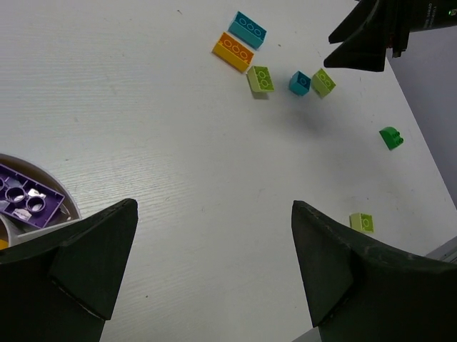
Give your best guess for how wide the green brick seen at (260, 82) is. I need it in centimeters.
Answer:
~3.8 cm
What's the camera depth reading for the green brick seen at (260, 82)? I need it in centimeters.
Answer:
~46.7 cm
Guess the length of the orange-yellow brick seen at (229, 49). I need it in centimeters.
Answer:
~6.3 cm
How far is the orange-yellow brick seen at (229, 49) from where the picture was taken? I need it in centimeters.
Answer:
~46.4 cm
